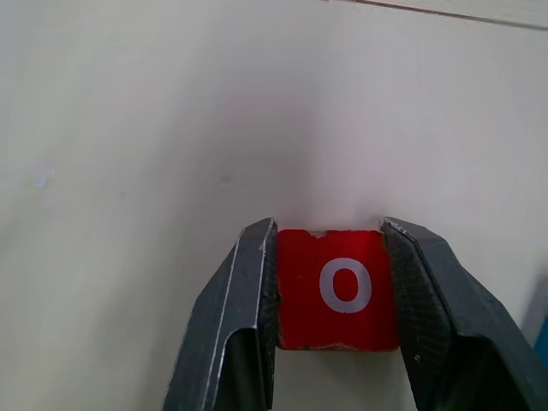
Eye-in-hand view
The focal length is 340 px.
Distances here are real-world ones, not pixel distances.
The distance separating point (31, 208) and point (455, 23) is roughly 17.2 centimeters.
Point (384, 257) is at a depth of 9.3 centimeters.
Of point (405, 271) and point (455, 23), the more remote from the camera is point (455, 23).
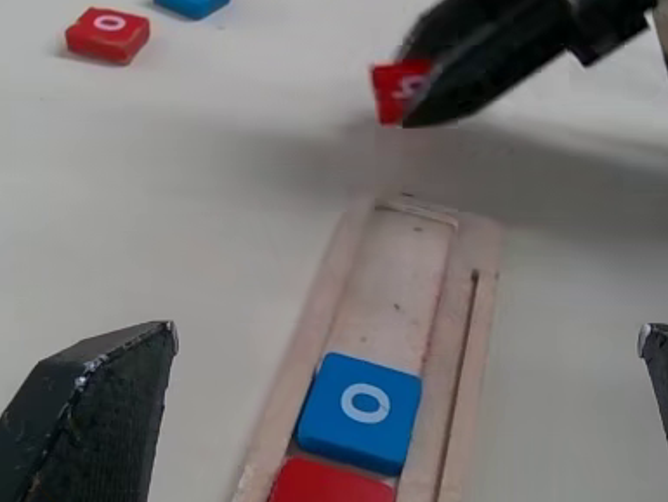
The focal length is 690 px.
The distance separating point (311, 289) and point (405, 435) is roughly 6.7 centimeters.
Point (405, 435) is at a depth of 19.2 centimeters.
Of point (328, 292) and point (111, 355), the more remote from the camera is point (328, 292).
